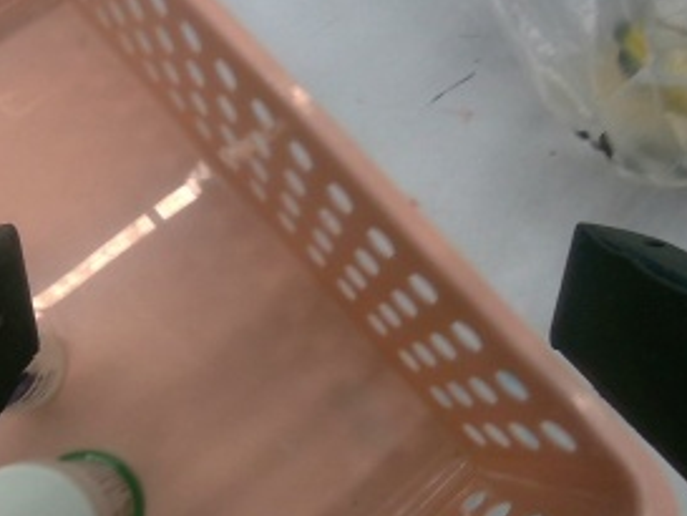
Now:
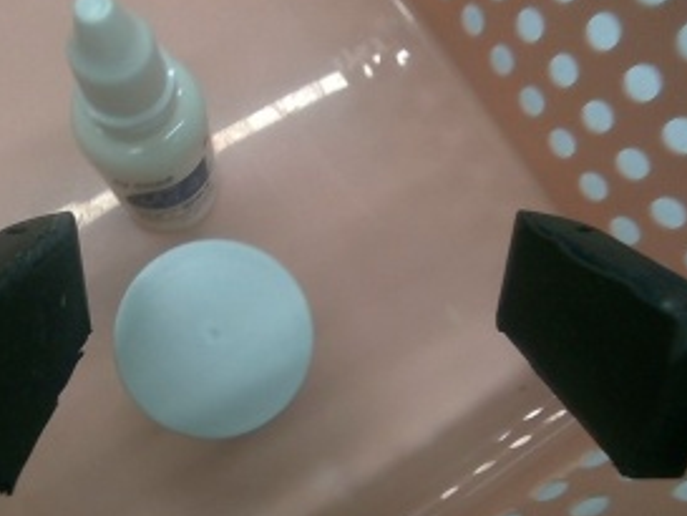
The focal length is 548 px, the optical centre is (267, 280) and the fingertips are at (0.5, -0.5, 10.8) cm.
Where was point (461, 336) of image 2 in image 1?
[296, 463]
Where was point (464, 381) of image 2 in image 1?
[304, 502]
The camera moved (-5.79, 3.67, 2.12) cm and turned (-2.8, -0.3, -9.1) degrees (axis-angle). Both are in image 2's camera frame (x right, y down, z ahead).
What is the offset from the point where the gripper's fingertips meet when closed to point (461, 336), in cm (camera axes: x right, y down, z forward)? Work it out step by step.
Same point in image 1: (296, 463)
Lens distortion: small
Corrected for the turn = (296, 463) rotated by (2.8, 0.3, 9.1) degrees = (272, 436)
Parallax in x = 272 - 461 = -189 px
Pixels from centre = 272 - 267 = 5 px
Depth = (focal length * move right - pixels from centre * move ahead) / parallax = (548 * (-5.79) - 5 * 2.12) / (-189) = (-3172.92 - 10.6) / (-189) = -3183.52 / (-189) = 16.8 cm
Right of the camera = (x - centre x) * depth / focal length = (461 - 267) * 16.8 / 548 = 5.9 cm
Down from the camera = (y - centre y) * depth / focal length = (336 - 280) * 16.8 / 548 = 1.7 cm
From the fingertips = (right, down, depth) - fingertips = (5.9, 1.7, 16.8) - (0.5, -0.5, 10.8) = (5.4, 2.2, 6.0) cm
If I closed now, would that point be between the fingertips? no
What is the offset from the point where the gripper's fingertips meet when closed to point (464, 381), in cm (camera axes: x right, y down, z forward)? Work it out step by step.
Same point in image 1: (304, 502)
Lens distortion: small
Corrected for the turn = (304, 502) rotated by (2.8, 0.3, 9.1) degrees = (273, 475)
Parallax in x = 273 - 464 = -191 px
Pixels from centre = 273 - 267 = 6 px
Depth = (focal length * move right - pixels from centre * move ahead) / parallax = (548 * (-5.79) - 6 * 2.12) / (-191) = (-3172.92 - 12.72) / (-191) = -3185.64 / (-191) = 16.7 cm
Right of the camera = (x - centre x) * depth / focal length = (464 - 267) * 16.7 / 548 = 6.0 cm
Down from the camera = (y - centre y) * depth / focal length = (381 - 280) * 16.7 / 548 = 3.1 cm
From the fingertips = (right, down, depth) - fingertips = (6.0, 3.1, 16.7) - (0.5, -0.5, 10.8) = (5.5, 3.6, 5.9) cm
If I closed now, would that point be between the fingertips? no
